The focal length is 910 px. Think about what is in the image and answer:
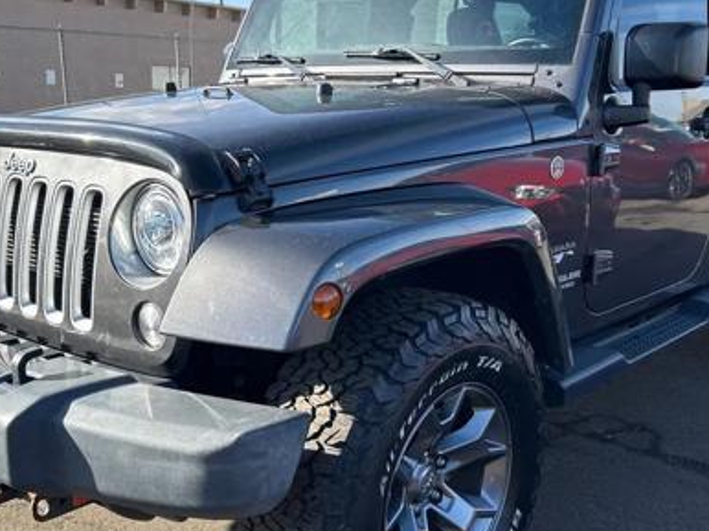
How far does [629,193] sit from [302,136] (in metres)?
1.51

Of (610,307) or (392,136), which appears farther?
(610,307)

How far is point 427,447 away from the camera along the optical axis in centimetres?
238

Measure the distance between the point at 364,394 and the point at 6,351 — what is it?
960mm

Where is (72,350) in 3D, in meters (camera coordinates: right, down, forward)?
(-0.71, 0.21, 2.28)

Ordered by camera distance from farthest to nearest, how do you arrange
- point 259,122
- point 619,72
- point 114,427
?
1. point 619,72
2. point 259,122
3. point 114,427

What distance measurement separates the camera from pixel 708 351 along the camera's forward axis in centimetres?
539

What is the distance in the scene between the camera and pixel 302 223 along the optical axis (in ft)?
6.97

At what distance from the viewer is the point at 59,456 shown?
6.31 ft

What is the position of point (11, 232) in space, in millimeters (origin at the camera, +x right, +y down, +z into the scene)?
(-928, -89, 2470)

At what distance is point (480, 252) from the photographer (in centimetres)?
258

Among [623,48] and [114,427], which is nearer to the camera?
[114,427]

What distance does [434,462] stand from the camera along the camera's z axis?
2409mm

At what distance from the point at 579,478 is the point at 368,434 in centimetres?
184

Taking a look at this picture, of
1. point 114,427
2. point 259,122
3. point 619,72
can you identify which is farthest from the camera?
point 619,72

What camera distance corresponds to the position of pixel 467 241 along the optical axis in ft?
7.66

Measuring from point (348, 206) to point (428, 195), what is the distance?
0.29 meters

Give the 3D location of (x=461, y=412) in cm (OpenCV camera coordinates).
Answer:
(30, 41, 249)

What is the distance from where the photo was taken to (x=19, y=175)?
2461mm

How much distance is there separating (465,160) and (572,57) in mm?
705

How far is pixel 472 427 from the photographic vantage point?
2493 millimetres

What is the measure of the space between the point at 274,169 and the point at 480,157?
736 mm
